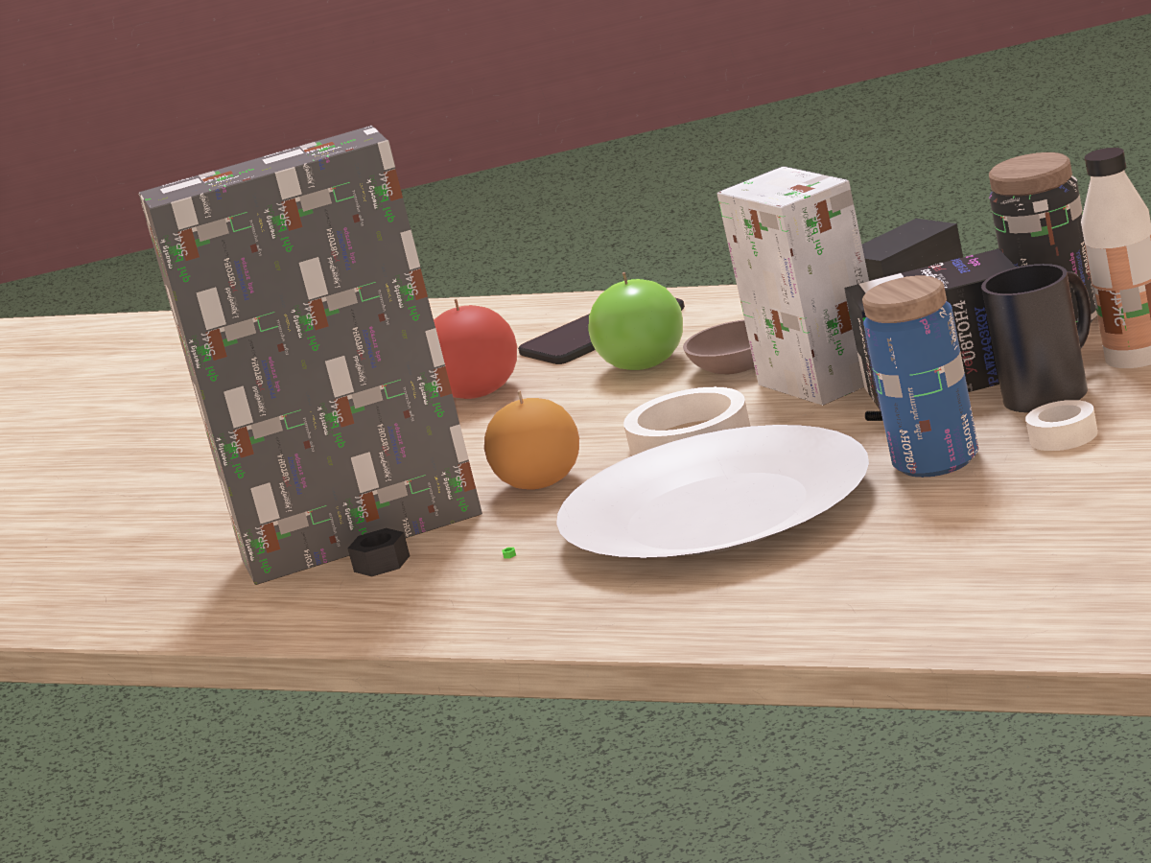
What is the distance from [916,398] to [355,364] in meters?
0.43

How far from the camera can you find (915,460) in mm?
2318

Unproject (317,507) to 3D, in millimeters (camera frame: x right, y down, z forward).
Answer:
(-197, 58, 2419)

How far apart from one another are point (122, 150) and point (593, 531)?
11.685 feet

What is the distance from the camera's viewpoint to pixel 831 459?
7.752 feet

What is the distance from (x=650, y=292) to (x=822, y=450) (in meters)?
0.33

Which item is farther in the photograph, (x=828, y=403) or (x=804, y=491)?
(x=828, y=403)

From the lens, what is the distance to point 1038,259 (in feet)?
8.25

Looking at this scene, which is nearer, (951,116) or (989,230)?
(989,230)

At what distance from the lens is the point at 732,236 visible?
2.54 metres

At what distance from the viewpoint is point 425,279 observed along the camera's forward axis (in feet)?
17.19

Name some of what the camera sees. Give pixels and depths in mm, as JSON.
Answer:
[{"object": "box", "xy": [312, 351], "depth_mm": 2383}, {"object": "plate", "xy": [713, 491], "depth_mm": 2383}]

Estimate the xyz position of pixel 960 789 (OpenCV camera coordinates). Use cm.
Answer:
(38.6, 35.9, 317.1)

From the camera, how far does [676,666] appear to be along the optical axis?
2119 millimetres

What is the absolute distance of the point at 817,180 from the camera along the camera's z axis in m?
2.50

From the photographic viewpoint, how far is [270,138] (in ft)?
18.90

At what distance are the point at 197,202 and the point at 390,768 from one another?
1305 millimetres

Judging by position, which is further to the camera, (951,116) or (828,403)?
(951,116)
